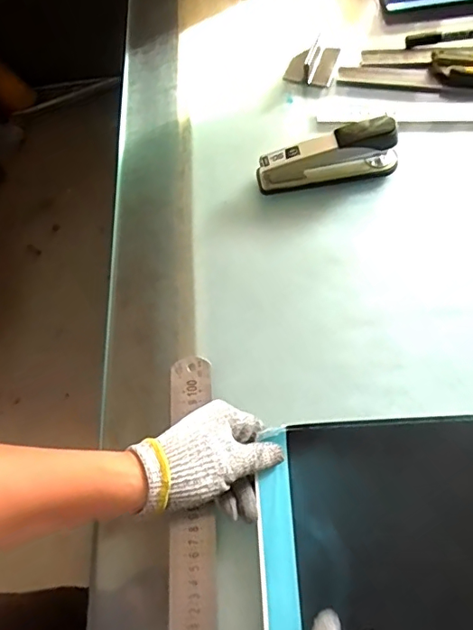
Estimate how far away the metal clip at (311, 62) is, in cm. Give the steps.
Edges: (320, 37), (297, 84)
Actual span ≈ 6.4 cm
Span in the image = √((320 − 297)² + (84 − 37)²) = 52 px
Focal length ≈ 500 px
Distance from the camera = focal length × actual span ÷ span in the image = 500 × 6.4 ÷ 52 = 61.5 cm
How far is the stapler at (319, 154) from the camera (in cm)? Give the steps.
Edges: (256, 173), (397, 142)
Actual span ≈ 15.4 cm
Span in the image = √((397 − 256)² + (173 − 142)²) = 144 px
Distance from the camera = focal length × actual span ÷ span in the image = 500 × 15.4 ÷ 144 = 53.5 cm
